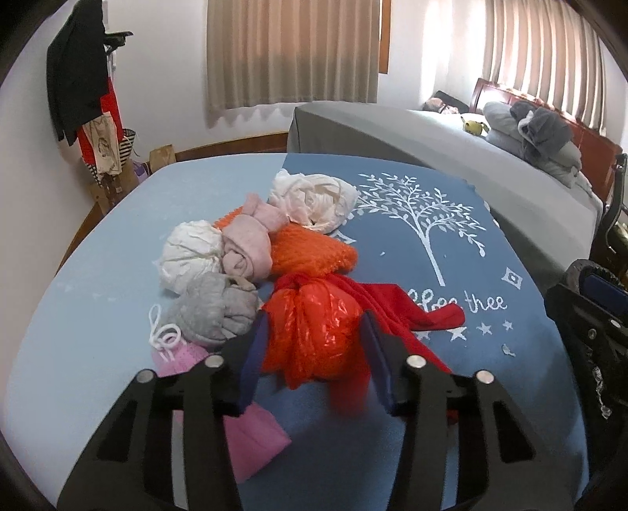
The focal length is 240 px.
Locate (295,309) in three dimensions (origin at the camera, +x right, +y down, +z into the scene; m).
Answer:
(-0.010, 0.026, 0.119)

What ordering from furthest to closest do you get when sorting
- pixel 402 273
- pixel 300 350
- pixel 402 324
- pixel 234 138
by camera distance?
pixel 234 138, pixel 402 273, pixel 402 324, pixel 300 350

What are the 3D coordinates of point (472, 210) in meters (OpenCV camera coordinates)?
(0.219, -0.067, 0.285)

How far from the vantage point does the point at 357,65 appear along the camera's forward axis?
1657 mm

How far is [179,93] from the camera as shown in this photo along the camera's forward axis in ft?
4.37

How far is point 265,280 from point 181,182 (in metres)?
0.27

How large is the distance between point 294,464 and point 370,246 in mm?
184

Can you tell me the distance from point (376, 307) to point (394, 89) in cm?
272.7

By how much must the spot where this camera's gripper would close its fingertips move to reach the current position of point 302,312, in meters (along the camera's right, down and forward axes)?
(-0.007, -0.008, -0.012)

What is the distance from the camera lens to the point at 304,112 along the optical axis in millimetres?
1304

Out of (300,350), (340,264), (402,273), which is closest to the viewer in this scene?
(300,350)

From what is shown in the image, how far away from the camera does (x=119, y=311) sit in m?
0.15

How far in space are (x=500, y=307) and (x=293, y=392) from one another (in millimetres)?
183

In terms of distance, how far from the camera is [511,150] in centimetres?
102.5

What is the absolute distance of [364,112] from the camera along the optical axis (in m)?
1.13

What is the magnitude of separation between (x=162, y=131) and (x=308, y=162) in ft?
6.18

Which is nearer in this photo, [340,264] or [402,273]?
[340,264]

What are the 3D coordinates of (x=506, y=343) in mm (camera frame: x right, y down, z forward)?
(148, 67, 137)

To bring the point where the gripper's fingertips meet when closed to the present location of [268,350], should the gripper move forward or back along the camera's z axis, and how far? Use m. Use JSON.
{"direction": "back", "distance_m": 0.022}

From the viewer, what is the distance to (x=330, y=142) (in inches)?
44.75

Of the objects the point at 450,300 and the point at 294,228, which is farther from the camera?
the point at 294,228

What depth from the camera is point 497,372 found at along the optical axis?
0.396 ft

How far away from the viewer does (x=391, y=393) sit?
0.212 ft

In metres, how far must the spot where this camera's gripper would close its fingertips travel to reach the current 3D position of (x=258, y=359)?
0.05

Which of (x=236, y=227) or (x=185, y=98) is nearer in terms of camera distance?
(x=236, y=227)

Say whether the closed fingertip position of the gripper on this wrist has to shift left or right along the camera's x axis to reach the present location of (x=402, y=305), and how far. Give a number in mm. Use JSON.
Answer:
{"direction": "right", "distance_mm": 59}

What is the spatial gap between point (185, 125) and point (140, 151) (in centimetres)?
44.3
